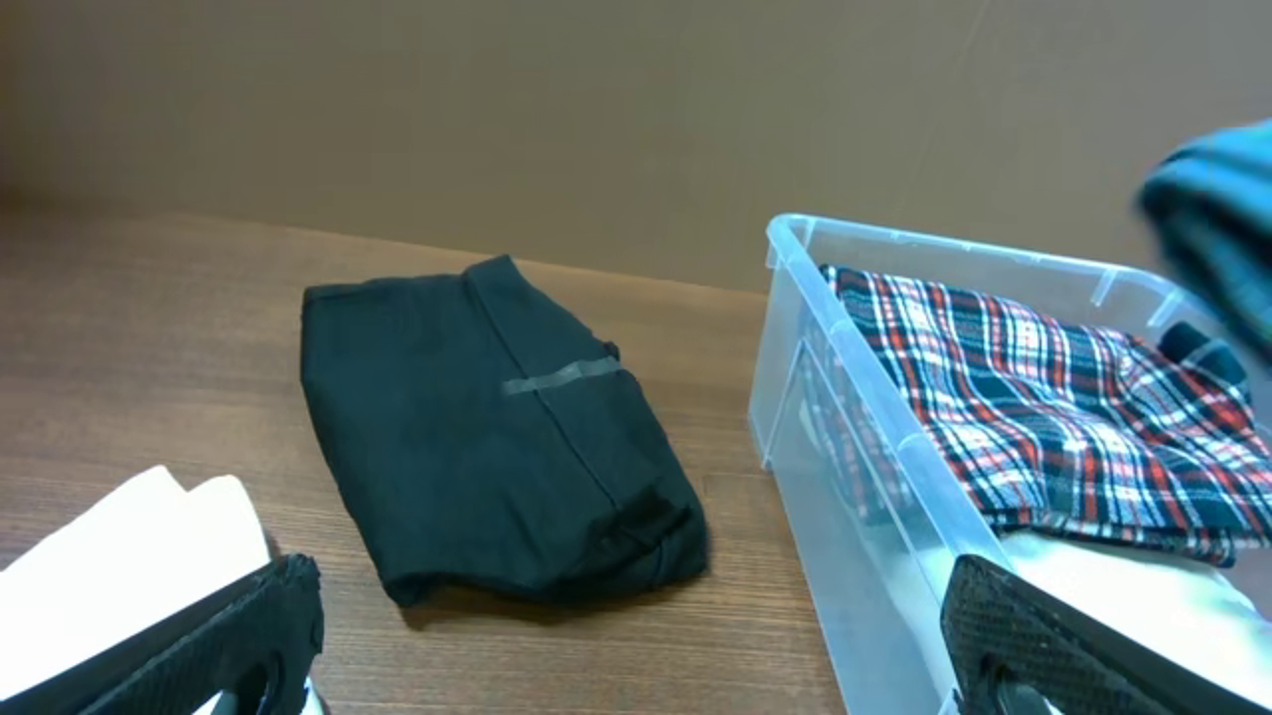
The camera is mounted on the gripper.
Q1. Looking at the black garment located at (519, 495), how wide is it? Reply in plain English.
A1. Just about 6.5 inches.

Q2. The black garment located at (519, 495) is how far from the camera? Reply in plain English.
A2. 11.5 inches or so.

